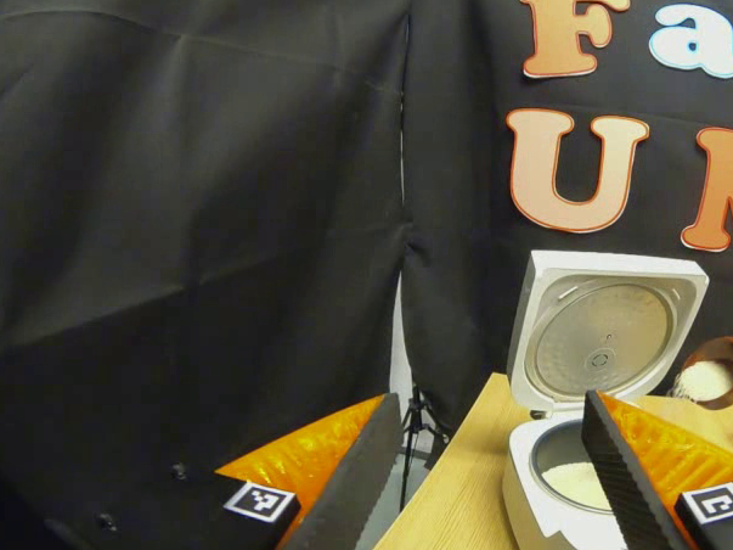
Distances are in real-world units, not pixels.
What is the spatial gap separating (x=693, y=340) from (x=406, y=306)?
780 mm

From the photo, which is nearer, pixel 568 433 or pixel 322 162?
pixel 568 433

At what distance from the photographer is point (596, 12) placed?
60.3 cm

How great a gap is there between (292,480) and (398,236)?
96.8cm

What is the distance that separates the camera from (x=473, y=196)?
37.58 inches

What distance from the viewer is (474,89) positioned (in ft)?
2.863

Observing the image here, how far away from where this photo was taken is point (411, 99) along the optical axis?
938 millimetres

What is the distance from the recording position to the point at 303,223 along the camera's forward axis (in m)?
0.747

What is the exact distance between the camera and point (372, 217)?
94.5cm

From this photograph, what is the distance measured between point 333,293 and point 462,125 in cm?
57.4

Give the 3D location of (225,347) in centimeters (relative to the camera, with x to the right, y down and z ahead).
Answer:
(-24.8, 13.9, 62.7)

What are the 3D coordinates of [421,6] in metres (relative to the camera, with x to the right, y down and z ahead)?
(0.085, -0.851, 0.851)

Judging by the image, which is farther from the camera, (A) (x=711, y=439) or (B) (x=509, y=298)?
(B) (x=509, y=298)

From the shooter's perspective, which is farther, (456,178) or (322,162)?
(456,178)

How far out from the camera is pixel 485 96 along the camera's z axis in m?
0.859

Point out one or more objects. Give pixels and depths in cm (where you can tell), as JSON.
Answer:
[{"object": "white rice cooker", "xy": [565, 536]}, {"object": "wooden spoon", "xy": [729, 354], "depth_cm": 23.9}]

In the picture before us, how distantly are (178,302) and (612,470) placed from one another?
0.574m

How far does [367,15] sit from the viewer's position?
74.3 cm
